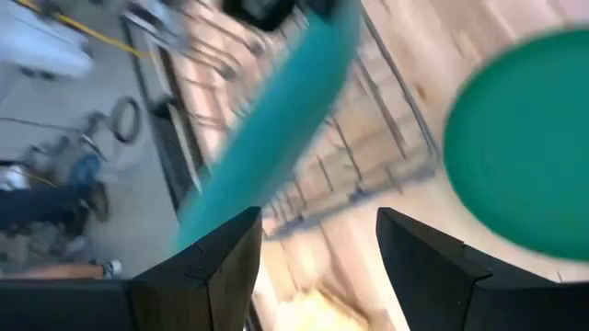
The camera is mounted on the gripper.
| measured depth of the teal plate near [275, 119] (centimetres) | 15 |
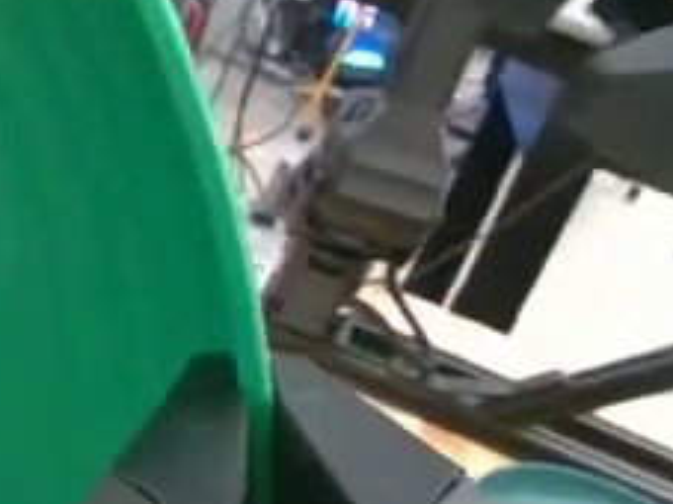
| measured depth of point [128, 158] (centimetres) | 12 |
